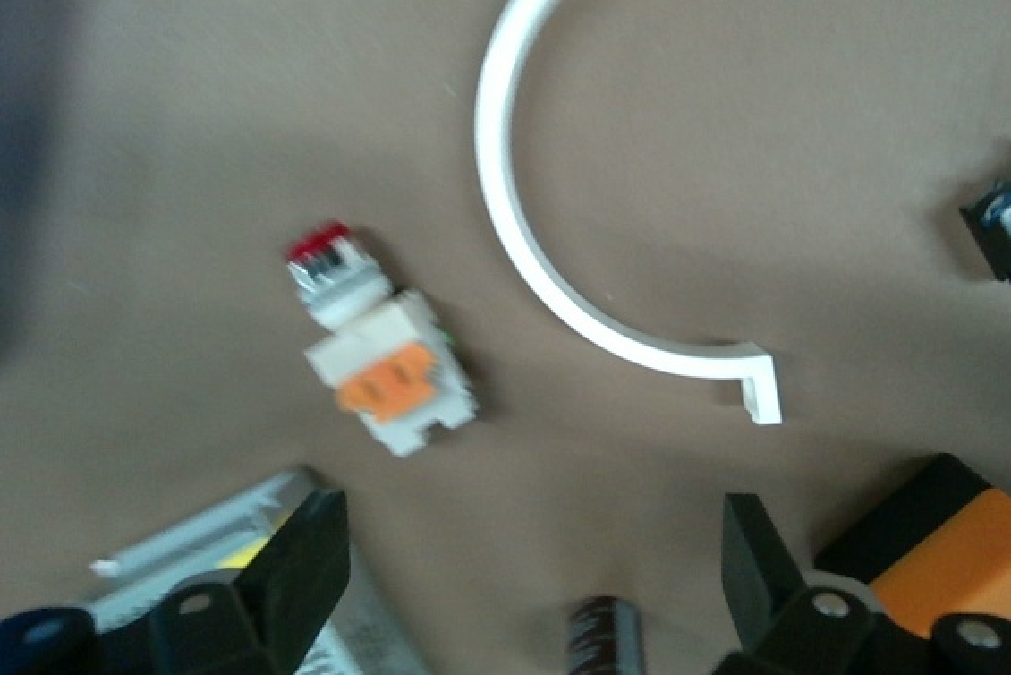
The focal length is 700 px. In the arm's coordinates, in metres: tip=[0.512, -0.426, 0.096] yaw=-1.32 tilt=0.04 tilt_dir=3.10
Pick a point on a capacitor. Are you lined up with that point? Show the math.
Capacitor: pixel (607, 650)
Spot straight below the gripper: (554, 405)
Offset right in the image ~ 0.018 m
Offset up in the image ~ -0.081 m
Image right, in the arm's axes = (cos(yaw), sin(yaw)) = (cos(-1.32), sin(-1.32)) = (0.248, -0.969)
Image up, in the arm's axes = (-sin(yaw), cos(yaw)) = (0.969, 0.248)
Move = offset right * image right + offset up * image up = 0.018 * (0.248, -0.969) + (-0.081) * (0.969, 0.248) = (-0.074, -0.038) m
Goal = tip + move = (0.512, -0.426) + (-0.074, -0.038) = (0.438, -0.464) m
Length of the move = sqrt((-0.074)**2 + (-0.038)**2) = 0.083 m
Lined up (within 0.02 m)? 0.083 >= 0.02, so no
